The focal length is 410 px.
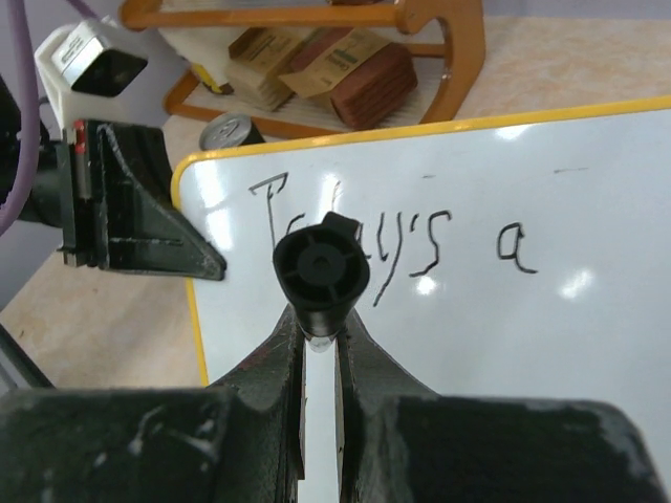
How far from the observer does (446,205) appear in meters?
0.225

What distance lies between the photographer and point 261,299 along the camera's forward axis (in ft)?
0.912

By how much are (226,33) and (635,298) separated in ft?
1.931

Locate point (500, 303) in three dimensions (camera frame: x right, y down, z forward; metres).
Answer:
(0.090, 0.026, 0.224)

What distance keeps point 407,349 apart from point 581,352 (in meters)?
0.093

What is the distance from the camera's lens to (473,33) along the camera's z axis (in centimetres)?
45.9

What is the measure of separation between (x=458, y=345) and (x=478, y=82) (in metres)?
0.389

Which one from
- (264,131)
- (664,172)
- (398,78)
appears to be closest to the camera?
(664,172)

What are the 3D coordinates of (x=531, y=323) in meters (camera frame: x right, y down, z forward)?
(0.105, 0.037, 0.220)

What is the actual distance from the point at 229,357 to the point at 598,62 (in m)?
0.499

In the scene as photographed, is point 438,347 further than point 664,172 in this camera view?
Yes

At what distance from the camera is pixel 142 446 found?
3.1 cm

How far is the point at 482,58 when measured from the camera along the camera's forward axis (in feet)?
1.648

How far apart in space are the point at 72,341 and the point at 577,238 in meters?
0.566

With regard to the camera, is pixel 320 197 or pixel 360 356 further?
pixel 320 197

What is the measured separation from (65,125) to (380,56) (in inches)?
13.41

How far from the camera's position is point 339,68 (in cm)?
48.9

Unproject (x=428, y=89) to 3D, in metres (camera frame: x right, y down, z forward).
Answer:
(0.115, -0.205, 0.507)

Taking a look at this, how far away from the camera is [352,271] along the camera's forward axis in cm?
7.3

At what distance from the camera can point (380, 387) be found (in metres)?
0.071

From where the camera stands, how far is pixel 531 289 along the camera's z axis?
0.217 m

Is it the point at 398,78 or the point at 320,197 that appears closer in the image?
the point at 320,197

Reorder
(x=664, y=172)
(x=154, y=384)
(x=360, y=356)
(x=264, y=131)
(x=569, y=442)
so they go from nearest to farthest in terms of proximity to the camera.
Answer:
(x=569, y=442), (x=360, y=356), (x=664, y=172), (x=154, y=384), (x=264, y=131)
